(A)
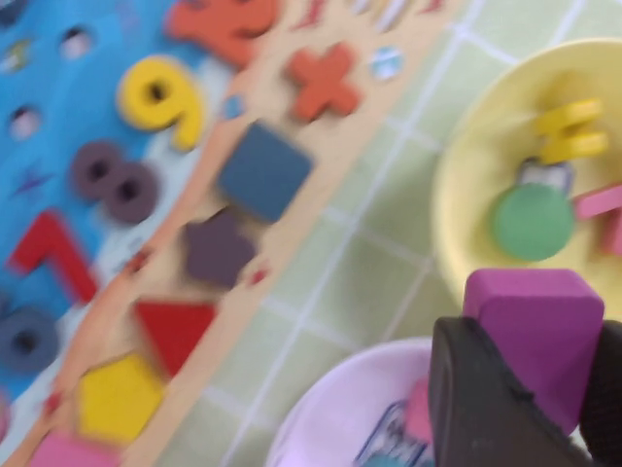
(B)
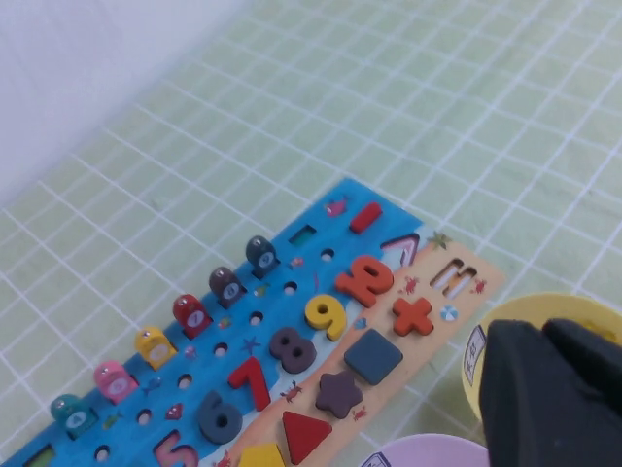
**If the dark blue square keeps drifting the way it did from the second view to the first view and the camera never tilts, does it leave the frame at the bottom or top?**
Top

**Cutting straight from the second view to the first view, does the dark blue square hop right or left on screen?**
Left

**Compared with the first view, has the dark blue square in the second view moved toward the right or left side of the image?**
Right

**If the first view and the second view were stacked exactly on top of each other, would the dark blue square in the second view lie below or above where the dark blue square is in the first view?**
Below

